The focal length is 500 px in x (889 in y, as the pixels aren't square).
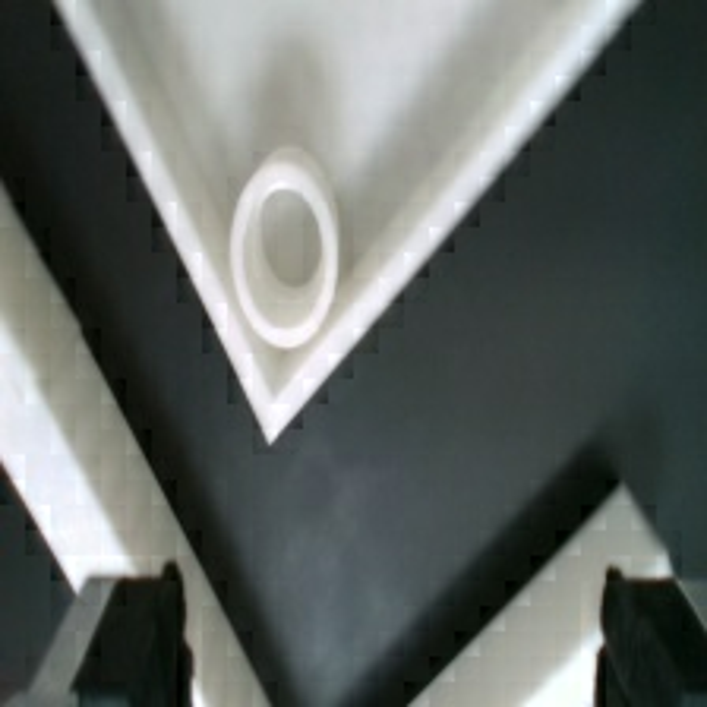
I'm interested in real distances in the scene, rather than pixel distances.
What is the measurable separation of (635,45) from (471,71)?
0.192 feet

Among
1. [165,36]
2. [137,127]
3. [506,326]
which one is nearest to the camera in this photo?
[137,127]

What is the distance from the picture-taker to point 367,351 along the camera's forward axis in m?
0.189

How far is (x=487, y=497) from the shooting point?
0.660 ft

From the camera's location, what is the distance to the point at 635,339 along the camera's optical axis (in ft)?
0.634

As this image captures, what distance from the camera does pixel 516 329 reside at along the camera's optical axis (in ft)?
0.623

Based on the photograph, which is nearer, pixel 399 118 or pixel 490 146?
pixel 490 146

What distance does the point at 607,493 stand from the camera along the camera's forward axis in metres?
0.204

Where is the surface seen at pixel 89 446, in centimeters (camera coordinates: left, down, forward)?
(9.3, 1.9, 17.4)

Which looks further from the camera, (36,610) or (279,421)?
(36,610)

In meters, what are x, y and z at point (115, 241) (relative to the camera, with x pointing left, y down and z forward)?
(0.087, -0.021, 0.179)

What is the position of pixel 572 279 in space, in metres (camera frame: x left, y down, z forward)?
(-0.080, -0.014, 0.188)

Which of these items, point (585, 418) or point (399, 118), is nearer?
point (399, 118)

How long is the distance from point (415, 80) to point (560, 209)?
0.198ft

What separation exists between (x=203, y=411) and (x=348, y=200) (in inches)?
2.82

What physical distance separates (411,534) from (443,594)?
0.021 metres

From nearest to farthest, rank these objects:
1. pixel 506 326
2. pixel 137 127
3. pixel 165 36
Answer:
pixel 137 127 < pixel 165 36 < pixel 506 326

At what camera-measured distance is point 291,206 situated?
177 mm

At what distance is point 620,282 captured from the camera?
7.44 inches

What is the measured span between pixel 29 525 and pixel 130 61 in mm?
113

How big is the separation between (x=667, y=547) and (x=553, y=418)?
62mm

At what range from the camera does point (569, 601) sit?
19.1 cm

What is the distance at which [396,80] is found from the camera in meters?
0.171
